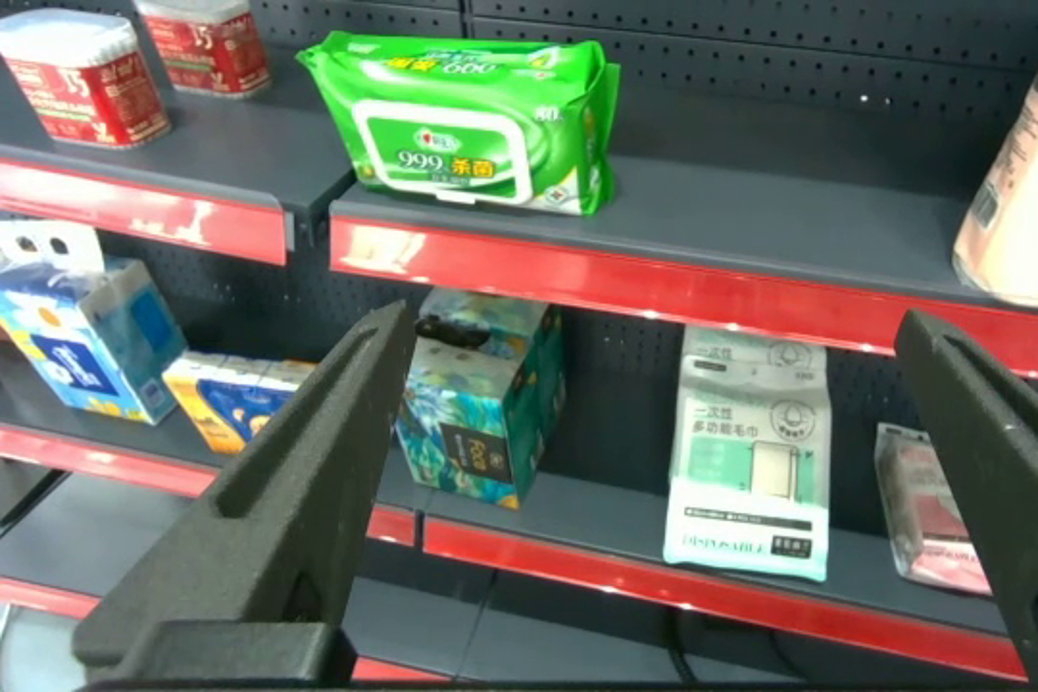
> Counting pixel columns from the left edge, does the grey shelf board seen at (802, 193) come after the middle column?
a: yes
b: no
a: yes
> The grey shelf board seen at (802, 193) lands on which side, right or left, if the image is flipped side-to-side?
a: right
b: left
b: left
